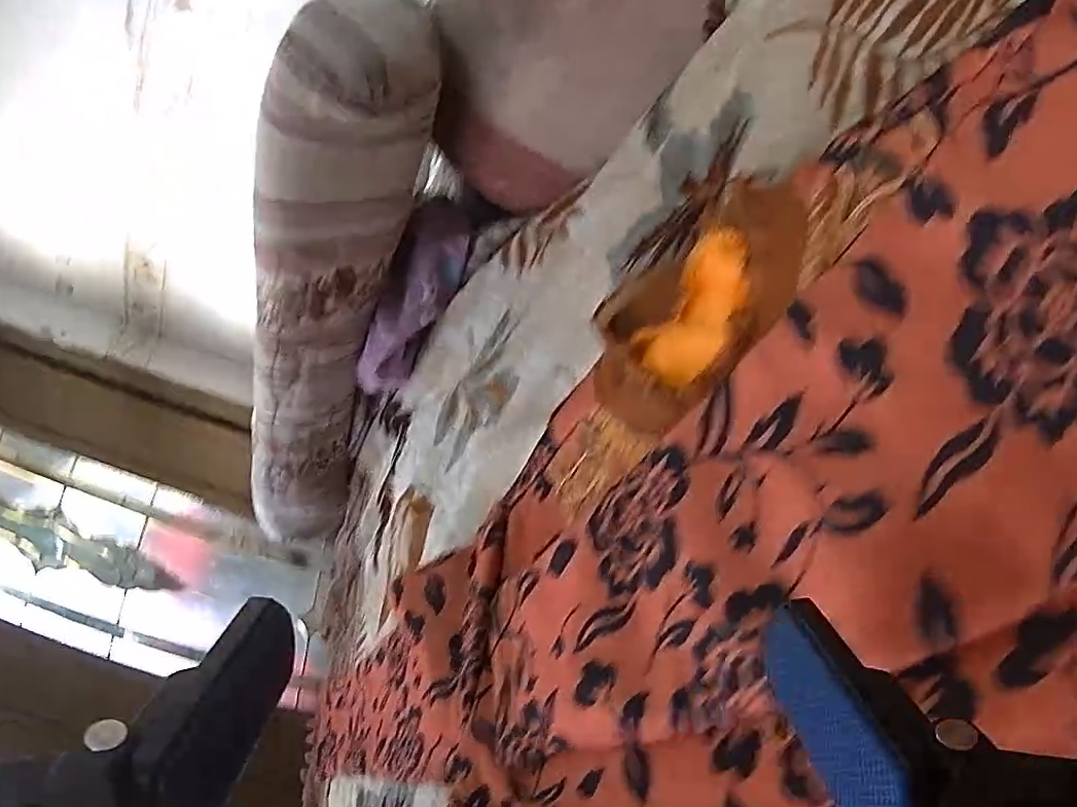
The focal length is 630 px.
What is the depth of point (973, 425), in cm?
15.2
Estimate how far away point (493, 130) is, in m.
0.527
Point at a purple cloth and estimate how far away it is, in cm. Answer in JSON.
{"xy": [428, 270], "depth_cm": 61.8}
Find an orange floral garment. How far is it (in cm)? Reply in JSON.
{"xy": [1034, 437], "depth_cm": 13.2}
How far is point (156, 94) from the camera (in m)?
0.762
